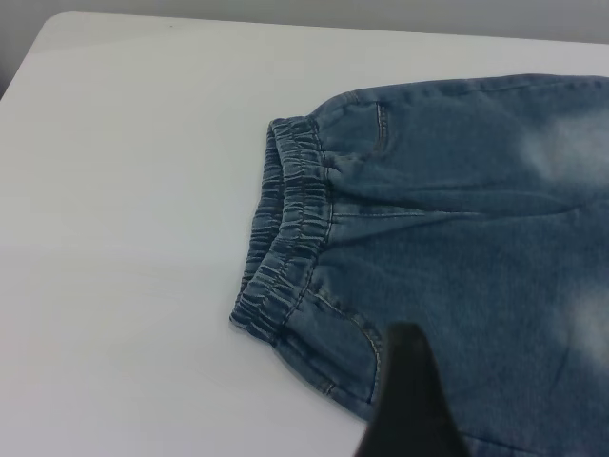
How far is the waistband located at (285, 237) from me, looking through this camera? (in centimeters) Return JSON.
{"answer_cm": 51.1}
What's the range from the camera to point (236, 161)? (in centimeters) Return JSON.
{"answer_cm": 57.8}
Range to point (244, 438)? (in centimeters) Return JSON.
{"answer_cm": 42.4}
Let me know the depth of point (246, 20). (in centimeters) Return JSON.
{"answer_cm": 74.5}
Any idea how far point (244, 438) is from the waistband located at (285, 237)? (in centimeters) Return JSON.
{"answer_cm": 17.1}
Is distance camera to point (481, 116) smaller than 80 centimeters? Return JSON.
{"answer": true}
